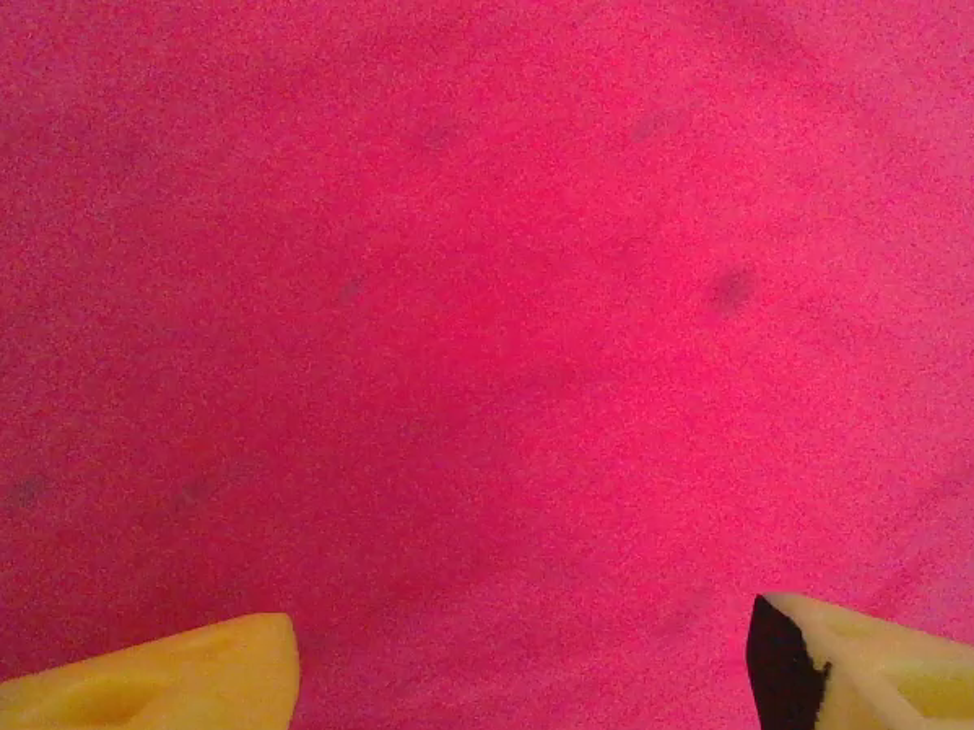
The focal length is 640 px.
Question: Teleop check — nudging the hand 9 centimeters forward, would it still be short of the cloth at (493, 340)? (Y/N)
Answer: N

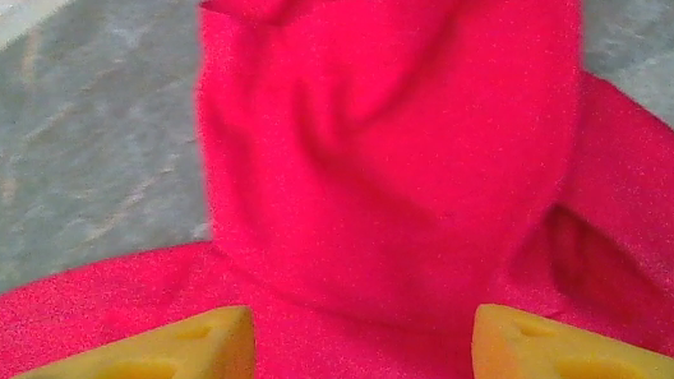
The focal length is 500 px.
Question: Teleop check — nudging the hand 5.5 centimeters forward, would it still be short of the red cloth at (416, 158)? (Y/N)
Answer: Y

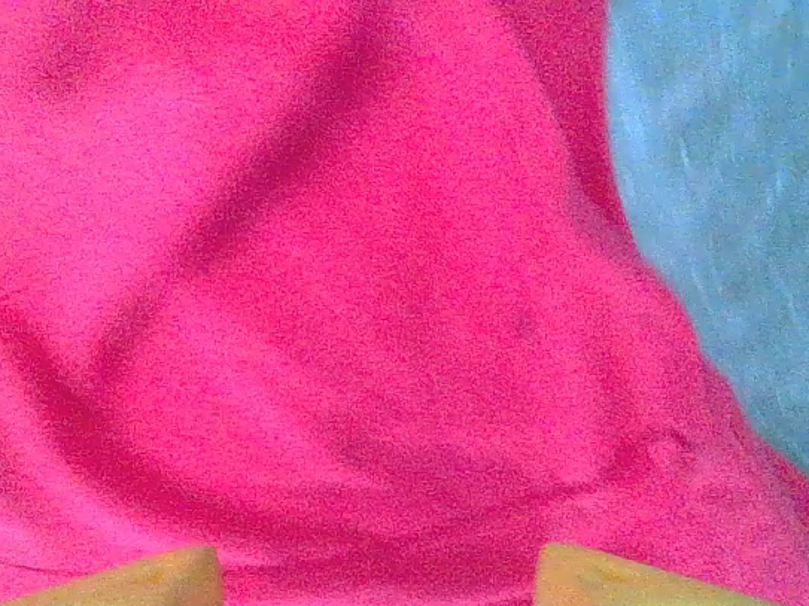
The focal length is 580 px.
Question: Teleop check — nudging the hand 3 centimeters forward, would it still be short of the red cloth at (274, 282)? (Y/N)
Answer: Y

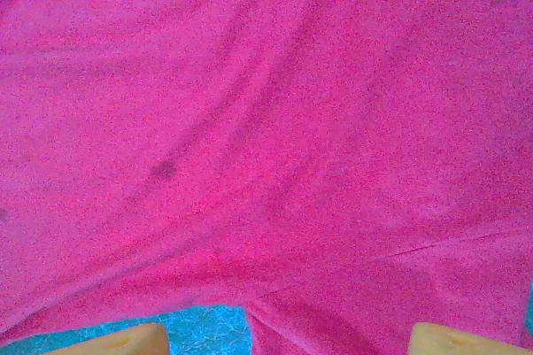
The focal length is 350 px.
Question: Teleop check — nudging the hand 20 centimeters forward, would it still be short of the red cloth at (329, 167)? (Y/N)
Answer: N

